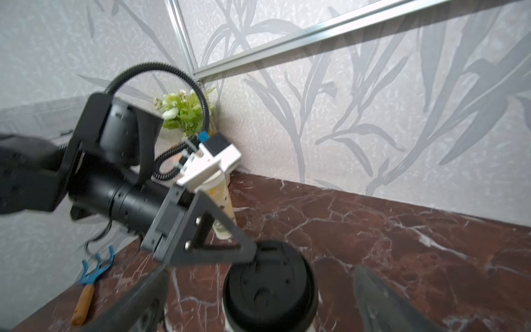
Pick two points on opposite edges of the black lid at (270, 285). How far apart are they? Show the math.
True size ≈ 8.6 cm
Edge pixels: (223, 285), (315, 285)
Apparent size = 315 - 223 = 92 px
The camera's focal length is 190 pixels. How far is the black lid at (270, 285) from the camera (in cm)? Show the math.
Distance = focal length × true size / apparent size = 190 × 8.6 / 92 = 17.8 cm
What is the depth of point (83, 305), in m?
0.395
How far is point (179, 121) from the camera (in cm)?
60.0
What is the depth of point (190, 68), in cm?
70.8
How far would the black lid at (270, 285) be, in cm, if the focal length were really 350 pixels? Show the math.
Distance = focal length × true size / apparent size = 350 × 8.6 / 92 = 32.7 cm
